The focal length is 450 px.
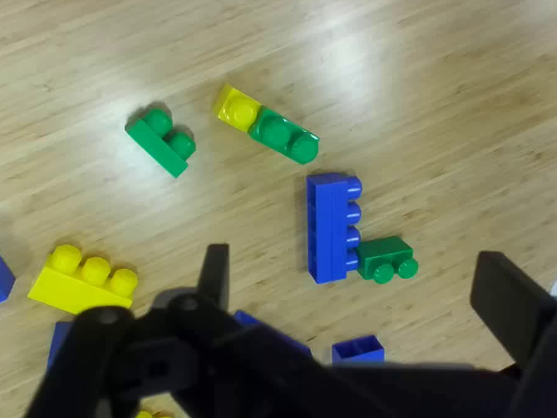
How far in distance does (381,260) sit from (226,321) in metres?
0.456

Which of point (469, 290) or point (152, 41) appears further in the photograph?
point (469, 290)

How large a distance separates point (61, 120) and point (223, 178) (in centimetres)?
16.8

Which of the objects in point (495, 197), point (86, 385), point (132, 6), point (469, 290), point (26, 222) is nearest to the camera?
point (86, 385)

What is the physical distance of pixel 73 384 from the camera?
0.278 ft

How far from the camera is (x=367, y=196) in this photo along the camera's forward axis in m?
0.553

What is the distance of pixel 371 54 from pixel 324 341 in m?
0.380

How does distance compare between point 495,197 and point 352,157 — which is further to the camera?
point 495,197

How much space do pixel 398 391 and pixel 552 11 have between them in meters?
0.587

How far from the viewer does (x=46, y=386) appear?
85mm

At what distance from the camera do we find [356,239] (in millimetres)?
529

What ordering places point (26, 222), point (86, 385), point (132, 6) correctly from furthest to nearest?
1. point (26, 222)
2. point (132, 6)
3. point (86, 385)

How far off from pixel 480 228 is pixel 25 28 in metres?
0.580

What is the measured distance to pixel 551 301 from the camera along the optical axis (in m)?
0.127

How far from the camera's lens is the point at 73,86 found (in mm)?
414

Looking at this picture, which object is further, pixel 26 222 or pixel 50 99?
pixel 26 222

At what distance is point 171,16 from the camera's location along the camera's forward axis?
0.414 m

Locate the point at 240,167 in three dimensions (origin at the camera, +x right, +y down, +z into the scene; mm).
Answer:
(-42, -46, 494)

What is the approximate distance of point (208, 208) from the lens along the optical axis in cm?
50.4

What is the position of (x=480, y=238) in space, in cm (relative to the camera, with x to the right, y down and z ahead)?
(28.0, 4.0, 63.3)

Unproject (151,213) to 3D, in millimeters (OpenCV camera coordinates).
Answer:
(-137, 5, 487)

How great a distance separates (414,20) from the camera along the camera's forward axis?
1.577 feet

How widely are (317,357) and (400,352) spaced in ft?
0.438
